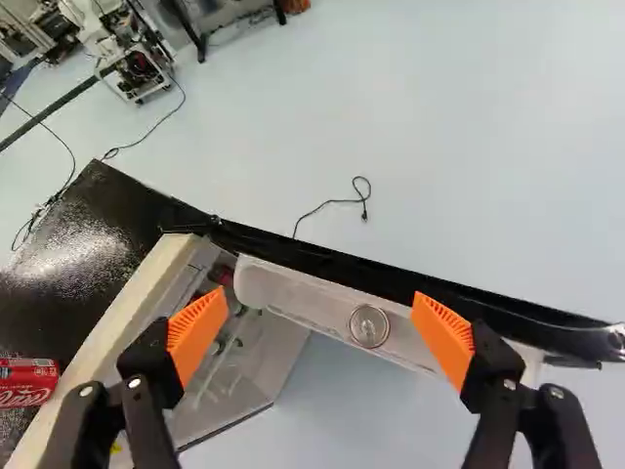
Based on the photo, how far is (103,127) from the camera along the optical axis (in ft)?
7.550

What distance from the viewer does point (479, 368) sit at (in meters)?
0.109

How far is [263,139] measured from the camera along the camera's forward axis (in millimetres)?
1617

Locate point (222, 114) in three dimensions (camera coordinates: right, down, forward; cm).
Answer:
(-78.8, -106.0, 186.7)

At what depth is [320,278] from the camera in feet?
1.095

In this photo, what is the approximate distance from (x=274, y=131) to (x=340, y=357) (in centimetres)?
147.5

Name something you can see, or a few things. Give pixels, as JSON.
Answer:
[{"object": "can", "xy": [370, 326]}]

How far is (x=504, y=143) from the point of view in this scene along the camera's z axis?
1.159 metres

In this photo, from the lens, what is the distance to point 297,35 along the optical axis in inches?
82.21

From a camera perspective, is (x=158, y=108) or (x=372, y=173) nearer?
(x=372, y=173)

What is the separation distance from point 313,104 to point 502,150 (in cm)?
119.6

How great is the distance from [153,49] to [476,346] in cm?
331.8

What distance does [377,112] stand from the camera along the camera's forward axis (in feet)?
4.756

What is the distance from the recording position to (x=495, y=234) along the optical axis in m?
0.998

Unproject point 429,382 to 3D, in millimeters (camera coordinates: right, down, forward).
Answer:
(400, 499, 849)

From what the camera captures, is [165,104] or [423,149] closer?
[423,149]

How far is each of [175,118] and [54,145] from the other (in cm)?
168.0

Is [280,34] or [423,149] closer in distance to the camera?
[423,149]
